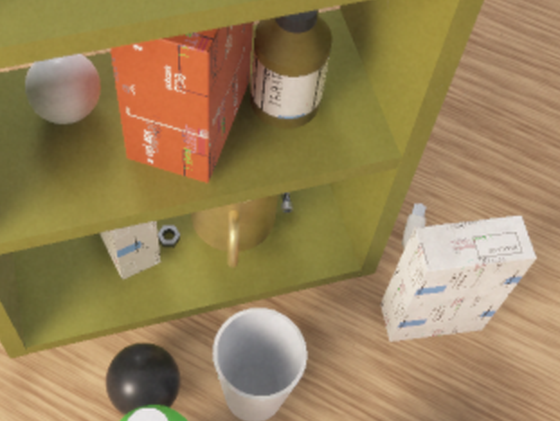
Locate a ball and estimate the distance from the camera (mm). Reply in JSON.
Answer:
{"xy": [63, 89], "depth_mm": 629}

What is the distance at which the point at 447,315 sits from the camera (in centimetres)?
81.6

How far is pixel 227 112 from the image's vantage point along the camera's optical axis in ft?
2.123

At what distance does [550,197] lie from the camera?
0.945m

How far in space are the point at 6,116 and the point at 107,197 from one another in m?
0.110

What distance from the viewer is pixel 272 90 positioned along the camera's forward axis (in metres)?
0.645

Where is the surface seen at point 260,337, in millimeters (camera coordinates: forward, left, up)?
(782, 18, -110)

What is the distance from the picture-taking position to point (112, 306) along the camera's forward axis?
83.5 centimetres

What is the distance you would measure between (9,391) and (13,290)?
0.092 metres

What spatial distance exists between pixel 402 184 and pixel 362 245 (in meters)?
0.134

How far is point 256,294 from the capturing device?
0.852 metres

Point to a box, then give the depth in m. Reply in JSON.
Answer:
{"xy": [456, 277], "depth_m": 0.734}

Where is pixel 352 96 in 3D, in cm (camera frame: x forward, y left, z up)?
(70.4, -5.8, 9.2)

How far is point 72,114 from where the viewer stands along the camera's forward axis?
0.643m

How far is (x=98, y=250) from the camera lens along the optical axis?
2.823ft

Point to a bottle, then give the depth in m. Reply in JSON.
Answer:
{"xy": [289, 69], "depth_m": 0.617}
